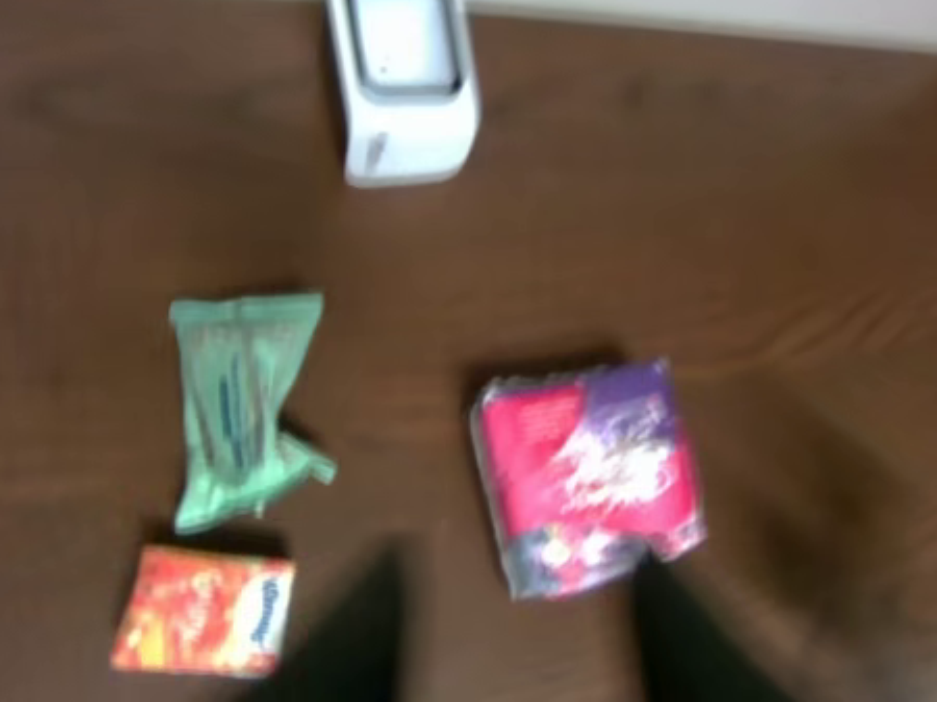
To aim straight at the orange-red snack packet at <205, 617>, how far up or down in the end effector's frame should the gripper travel? Use m. -> Go 0.20 m down.
What's the depth to the green packet at <242, 336>? Use m. -> The green packet at <242, 336> sits about 0.36 m away.
How far in the gripper's pointing direction does the orange-red snack packet at <205, 617> lie beyond the fingertips? Use m. -> Roughly 0.16 m ahead of the tips.
